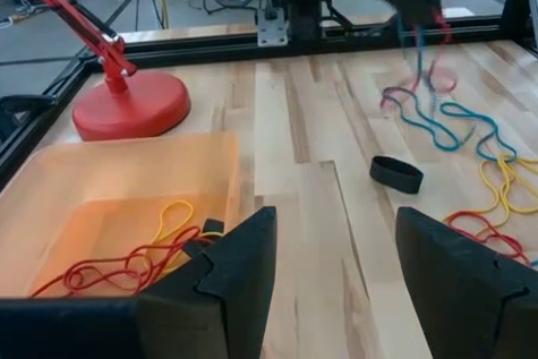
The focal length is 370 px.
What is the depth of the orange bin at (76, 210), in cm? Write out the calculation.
True size: about 11.2 cm
Edge pixels: (64, 145), (100, 258)
Apparent size = sqrt((100 - 64)^2 + (258 - 145)^2) = 119 px
Depth = focal length * true size / apparent size = 370 * 11.2 / 119 = 34.8 cm
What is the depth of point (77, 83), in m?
0.55
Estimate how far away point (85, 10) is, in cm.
44.9
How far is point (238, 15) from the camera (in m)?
3.25
